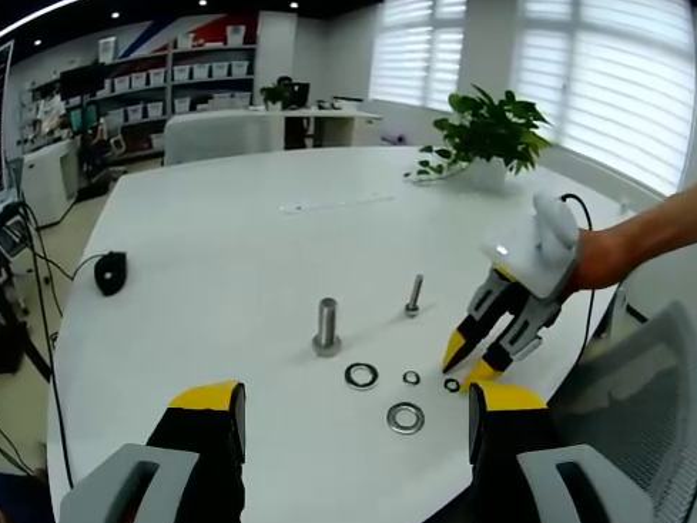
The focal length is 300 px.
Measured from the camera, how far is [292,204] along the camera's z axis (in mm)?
691

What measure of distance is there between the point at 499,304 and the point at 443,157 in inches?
30.16

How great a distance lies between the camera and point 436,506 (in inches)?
7.28

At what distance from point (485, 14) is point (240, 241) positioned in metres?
3.156

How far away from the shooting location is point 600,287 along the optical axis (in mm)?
218

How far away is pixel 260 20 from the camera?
3421 mm

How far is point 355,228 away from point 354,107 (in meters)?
3.075

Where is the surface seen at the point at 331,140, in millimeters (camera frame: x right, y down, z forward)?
(-188, -1329, 3133)

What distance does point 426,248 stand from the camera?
561 mm

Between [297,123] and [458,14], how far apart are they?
219.8 centimetres

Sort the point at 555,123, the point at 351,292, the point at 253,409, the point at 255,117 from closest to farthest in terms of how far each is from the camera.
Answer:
the point at 253,409 < the point at 351,292 < the point at 255,117 < the point at 555,123

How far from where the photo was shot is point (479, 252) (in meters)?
0.568

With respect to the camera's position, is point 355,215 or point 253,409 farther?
point 355,215

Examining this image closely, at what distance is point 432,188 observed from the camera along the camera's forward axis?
0.889 m

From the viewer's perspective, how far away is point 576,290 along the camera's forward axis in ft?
0.744

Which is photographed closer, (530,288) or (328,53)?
(530,288)

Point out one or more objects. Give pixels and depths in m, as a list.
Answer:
- large washers (359, 376): 0.306 m

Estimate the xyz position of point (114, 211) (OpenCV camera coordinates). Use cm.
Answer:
(-60.3, -12.4, 60.2)
